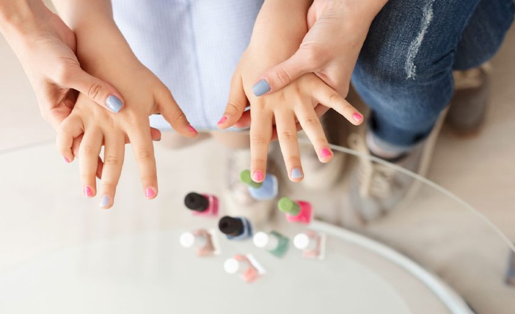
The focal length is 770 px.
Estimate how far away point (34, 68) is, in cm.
89.5
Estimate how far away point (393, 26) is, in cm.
94.2
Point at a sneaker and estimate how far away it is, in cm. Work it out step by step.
Position in the image: (386, 178)
Opposite edges: (352, 205), (446, 110)
Apparent span = √((446 − 352)² + (205 − 110)²) = 134 px
True span ≈ 18.9 cm
Distance from the camera = focal length × true span / apparent span = 770 × 18.9 / 134 = 108.6 cm
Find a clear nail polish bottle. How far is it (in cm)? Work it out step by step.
Position in the image: (244, 267)
Opposite edges: (225, 262), (263, 273)
Apparent span = √((263 − 225)² + (273 − 262)²) = 40 px
True span ≈ 5.4 cm
Distance from the camera = focal length × true span / apparent span = 770 × 5.4 / 40 = 104.0 cm
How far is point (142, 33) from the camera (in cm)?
103.3
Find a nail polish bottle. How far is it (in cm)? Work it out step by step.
Position in the image: (201, 242)
Opposite edges: (180, 236), (219, 247)
Apparent span = √((219 − 180)² + (247 − 236)²) = 41 px
True span ≈ 5.4 cm
Distance from the camera = focal length × true span / apparent span = 770 × 5.4 / 41 = 101.4 cm
